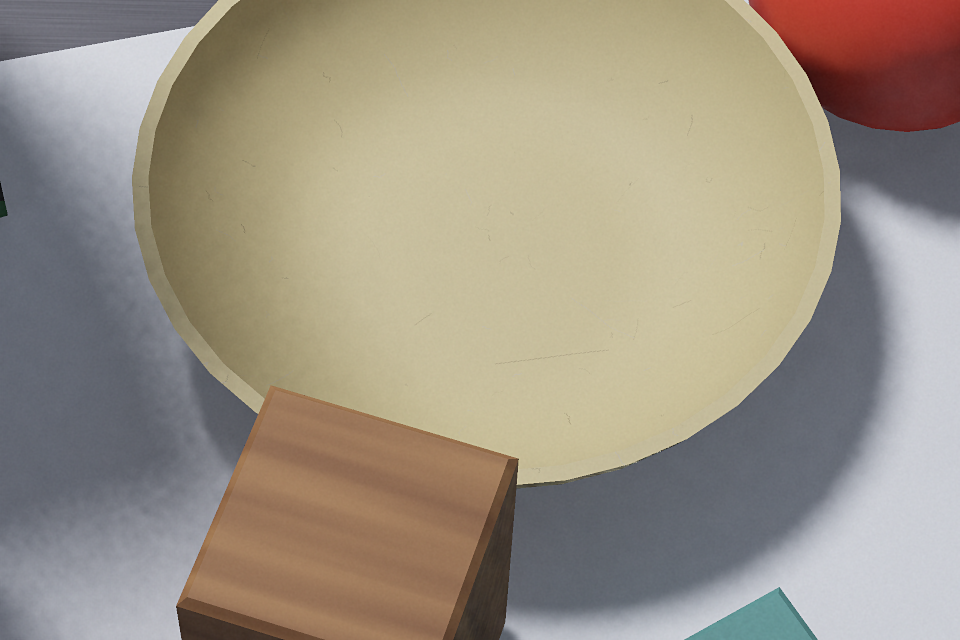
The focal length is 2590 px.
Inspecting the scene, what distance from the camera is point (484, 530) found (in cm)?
40.1

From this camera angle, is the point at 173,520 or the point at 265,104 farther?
the point at 265,104

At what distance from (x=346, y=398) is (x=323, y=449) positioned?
6.8 centimetres

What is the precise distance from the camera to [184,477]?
18.69 inches

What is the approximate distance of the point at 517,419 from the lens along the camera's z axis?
47.7 cm

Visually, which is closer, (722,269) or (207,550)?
(207,550)

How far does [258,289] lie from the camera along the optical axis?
0.487 meters

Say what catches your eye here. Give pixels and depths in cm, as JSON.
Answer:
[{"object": "bowl", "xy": [491, 214], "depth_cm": 50.3}]

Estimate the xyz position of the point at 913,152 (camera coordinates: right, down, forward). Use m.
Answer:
(0.087, -0.033, 0.519)

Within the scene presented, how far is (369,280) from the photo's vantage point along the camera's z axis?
1.621 feet

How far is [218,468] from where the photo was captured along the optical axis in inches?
18.74

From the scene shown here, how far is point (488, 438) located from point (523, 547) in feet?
0.068

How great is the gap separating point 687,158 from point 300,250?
3.05 inches

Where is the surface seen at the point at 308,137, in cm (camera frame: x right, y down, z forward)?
(-3.4, -3.6, 50.8)

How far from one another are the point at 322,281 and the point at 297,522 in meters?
0.101

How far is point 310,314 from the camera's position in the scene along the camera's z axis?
1.604 ft

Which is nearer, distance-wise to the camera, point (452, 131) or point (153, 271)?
point (153, 271)

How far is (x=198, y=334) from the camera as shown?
1.496 ft
